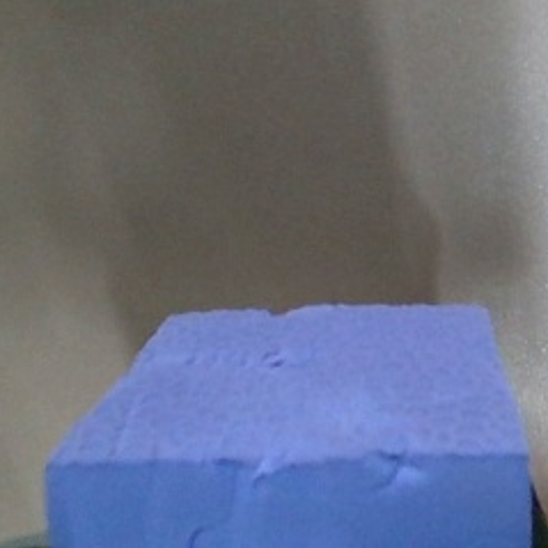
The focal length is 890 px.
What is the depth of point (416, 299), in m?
0.197
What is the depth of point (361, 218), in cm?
19.7
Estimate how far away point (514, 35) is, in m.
0.191
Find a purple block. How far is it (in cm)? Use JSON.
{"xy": [292, 500], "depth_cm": 9.9}
